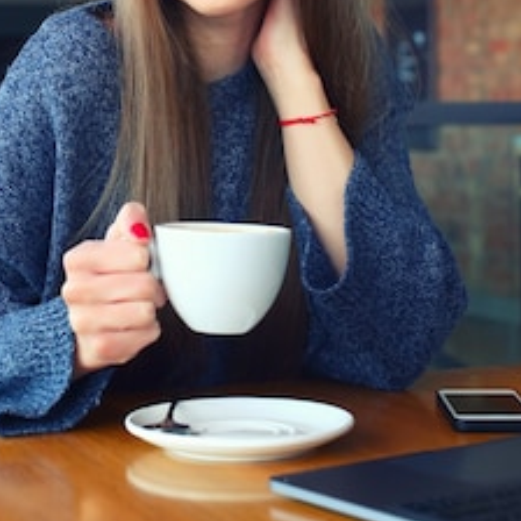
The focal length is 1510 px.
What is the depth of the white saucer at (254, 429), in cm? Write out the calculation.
Edge pixels: (124, 427), (354, 427)
Actual size ~ 16.3 cm
Size in the image = 354 - 124 = 230 px
Depth = focal length * actual size / size in the image = 1510 * 16.3 / 230 = 107.0 cm
